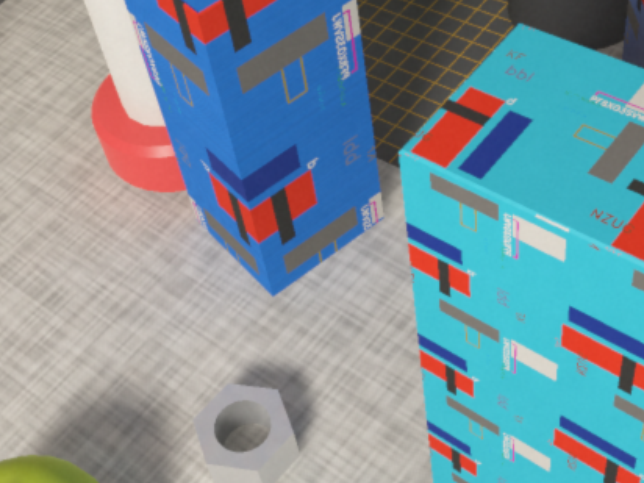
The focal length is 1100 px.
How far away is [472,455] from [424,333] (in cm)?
6.8

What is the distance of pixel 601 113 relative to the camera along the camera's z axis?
0.967 feet

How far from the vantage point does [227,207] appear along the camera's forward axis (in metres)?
0.502

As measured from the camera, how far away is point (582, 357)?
0.310 meters

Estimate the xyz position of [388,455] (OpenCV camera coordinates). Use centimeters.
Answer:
(2.8, 9.0, 47.0)

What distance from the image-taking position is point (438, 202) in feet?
0.988

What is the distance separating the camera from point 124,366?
1.684 feet

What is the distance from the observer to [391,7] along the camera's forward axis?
647mm

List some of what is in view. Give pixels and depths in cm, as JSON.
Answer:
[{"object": "box", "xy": [257, 69], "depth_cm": 42.7}, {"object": "nut", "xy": [236, 415], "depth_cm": 47.9}]

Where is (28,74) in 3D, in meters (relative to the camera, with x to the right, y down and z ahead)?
(-0.178, -0.102, 0.653)

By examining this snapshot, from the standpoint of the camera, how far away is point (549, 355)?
1.052 feet

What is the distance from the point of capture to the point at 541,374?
1.086ft
